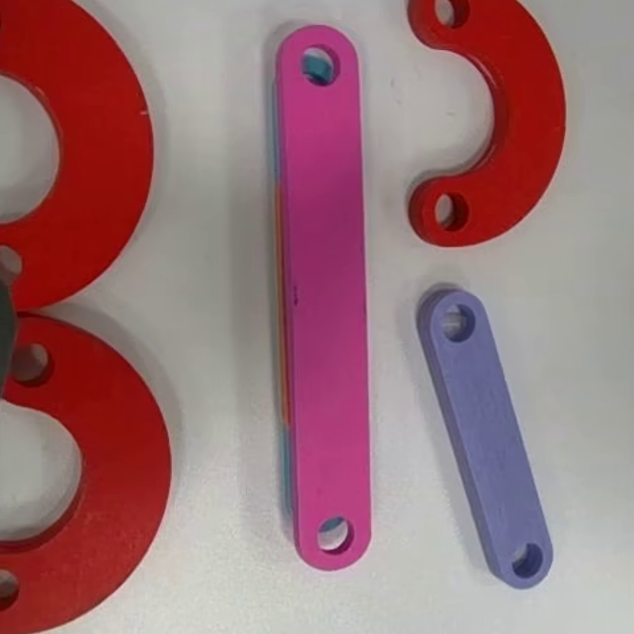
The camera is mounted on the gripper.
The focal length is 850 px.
Edge to edge, the pink bar @ x=321, y=295 spans 2 centimetres.
Measured end to end, the pink bar @ x=321, y=295 is approximately 13 centimetres.
Seen from the camera, the pink bar @ x=321, y=295 lies at a depth of 21 centimetres.
The range from the camera to the red curves @ x=102, y=404 is 19 centimetres.
